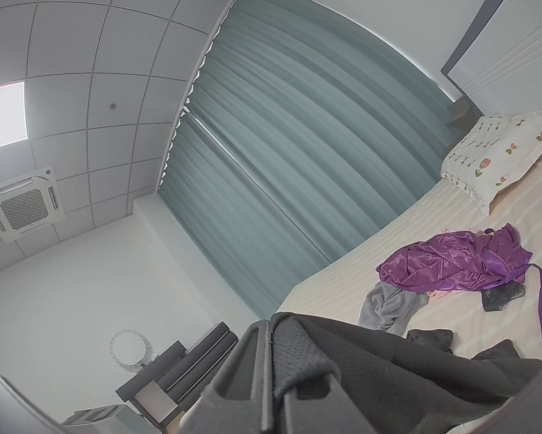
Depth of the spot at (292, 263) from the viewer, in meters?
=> About 2.18m
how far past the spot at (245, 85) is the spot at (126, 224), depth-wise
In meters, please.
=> About 1.14m
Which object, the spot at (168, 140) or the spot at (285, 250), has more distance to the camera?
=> The spot at (168, 140)
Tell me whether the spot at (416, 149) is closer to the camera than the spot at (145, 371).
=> Yes
